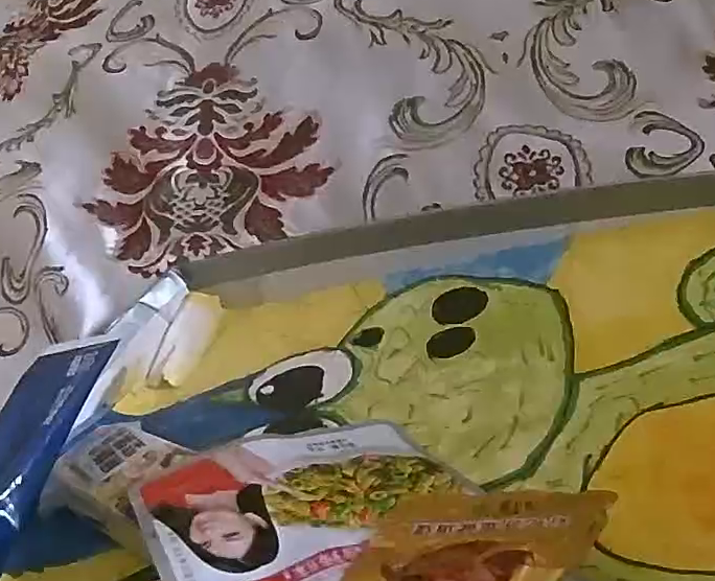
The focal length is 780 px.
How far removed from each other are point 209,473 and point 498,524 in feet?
0.39

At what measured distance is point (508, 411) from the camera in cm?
25.7

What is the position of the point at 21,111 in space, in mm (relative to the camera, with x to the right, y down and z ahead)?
(-263, -149, 563)

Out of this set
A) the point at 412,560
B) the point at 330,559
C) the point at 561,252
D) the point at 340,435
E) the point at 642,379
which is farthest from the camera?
the point at 561,252

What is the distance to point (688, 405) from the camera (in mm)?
223

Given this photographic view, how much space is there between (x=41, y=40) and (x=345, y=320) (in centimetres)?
44.4

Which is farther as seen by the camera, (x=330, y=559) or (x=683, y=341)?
(x=683, y=341)

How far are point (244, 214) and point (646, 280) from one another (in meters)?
0.25

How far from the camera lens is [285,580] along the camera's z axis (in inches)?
7.14

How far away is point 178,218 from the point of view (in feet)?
1.51

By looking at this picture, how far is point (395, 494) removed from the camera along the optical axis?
0.22 m

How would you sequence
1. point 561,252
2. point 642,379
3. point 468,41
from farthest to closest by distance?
1. point 468,41
2. point 561,252
3. point 642,379

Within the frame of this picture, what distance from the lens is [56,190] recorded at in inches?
18.91

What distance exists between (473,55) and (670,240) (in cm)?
22.6

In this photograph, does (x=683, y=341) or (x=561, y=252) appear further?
(x=561, y=252)

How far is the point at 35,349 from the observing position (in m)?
0.42

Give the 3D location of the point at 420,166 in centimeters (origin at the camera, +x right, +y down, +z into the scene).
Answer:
(3.5, -7.1, 44.0)

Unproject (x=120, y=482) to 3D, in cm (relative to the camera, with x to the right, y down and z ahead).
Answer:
(-8.0, 6.2, 24.7)

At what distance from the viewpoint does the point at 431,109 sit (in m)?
0.46

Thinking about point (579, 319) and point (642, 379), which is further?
point (579, 319)

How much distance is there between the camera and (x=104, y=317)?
422mm

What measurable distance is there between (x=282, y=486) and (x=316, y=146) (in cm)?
28.4
